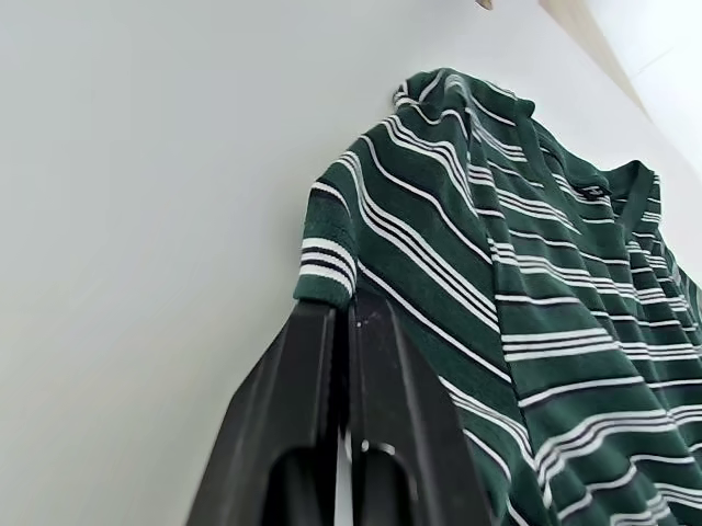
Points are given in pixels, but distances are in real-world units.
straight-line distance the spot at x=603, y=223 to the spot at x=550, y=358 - 14.2 cm
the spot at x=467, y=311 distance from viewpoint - 11.7 cm
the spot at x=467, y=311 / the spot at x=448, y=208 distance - 4.0 cm
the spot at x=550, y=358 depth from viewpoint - 13.0 cm
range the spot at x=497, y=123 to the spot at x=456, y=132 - 6.8 cm
